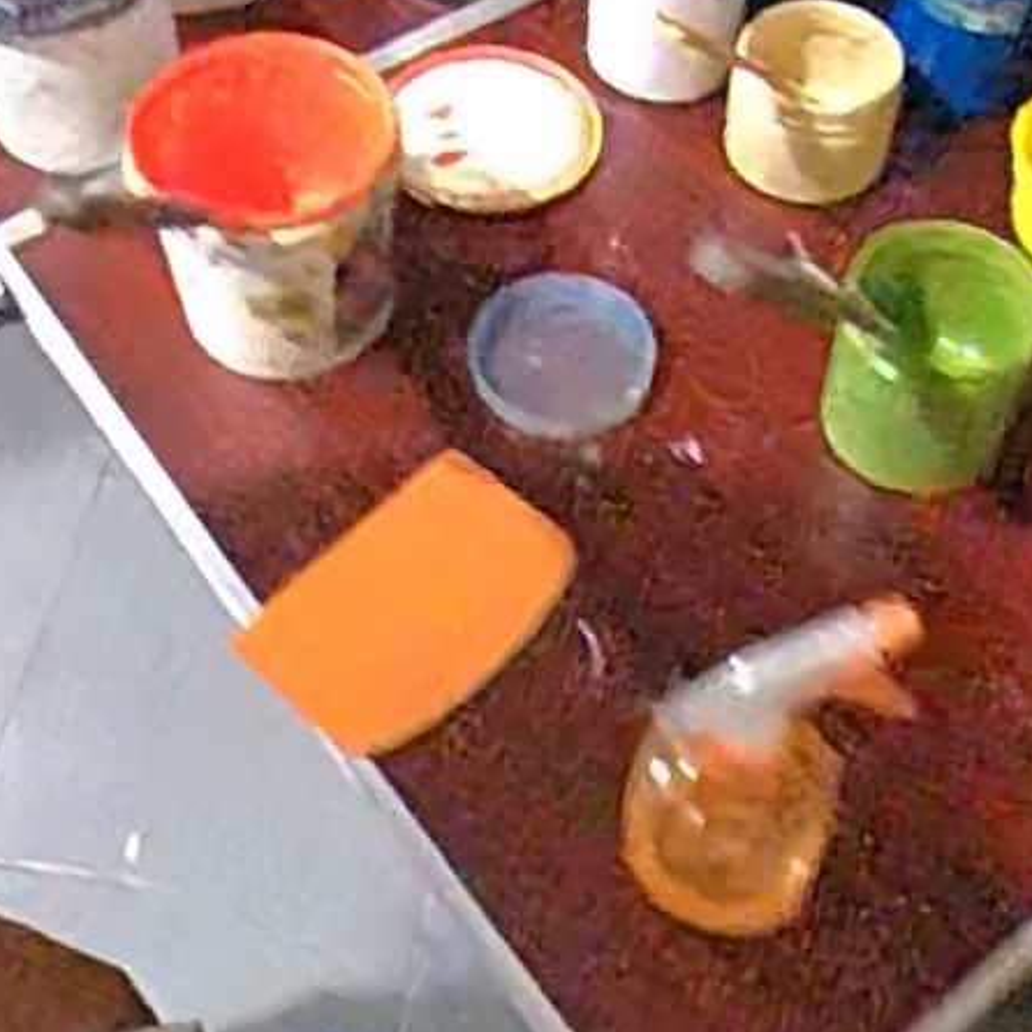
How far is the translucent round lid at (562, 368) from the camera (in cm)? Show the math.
Edge pixels: (464, 357), (659, 357)
Real span: about 9.9 cm
Span in the image = 659 - 464 = 195 px
Focal length: about 1570 px
Distance from the camera = focal length * real span / span in the image = 1570 * 9.9 / 195 = 79.7 cm
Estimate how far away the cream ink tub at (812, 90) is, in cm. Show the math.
Edge pixels: (815, 0), (815, 208)
Real span: about 11.5 cm
Span in the image = 208 - 0 = 208 px
Distance from the camera = focal length * real span / span in the image = 1570 * 11.5 / 208 = 86.8 cm
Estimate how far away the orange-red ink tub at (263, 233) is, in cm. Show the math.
Edge pixels: (261, 30), (261, 381)
Real span: about 17.6 cm
Span in the image = 381 - 30 = 351 px
Distance from the camera = focal length * real span / span in the image = 1570 * 17.6 / 351 = 78.7 cm
